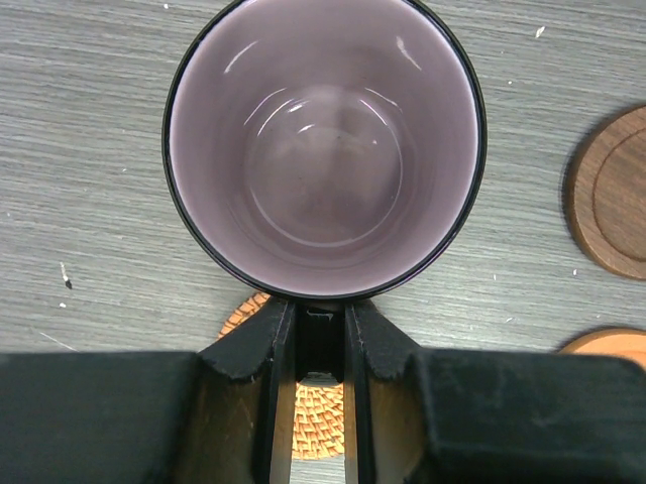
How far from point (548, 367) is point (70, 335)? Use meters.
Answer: approx. 0.24 meters
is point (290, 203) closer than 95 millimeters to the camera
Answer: nope
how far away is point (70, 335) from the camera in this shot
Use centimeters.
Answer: approx. 21 centimeters
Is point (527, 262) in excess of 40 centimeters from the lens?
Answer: nope
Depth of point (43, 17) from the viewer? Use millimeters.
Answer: approx. 192 millimeters
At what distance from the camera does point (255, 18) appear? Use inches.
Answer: approx. 4 inches
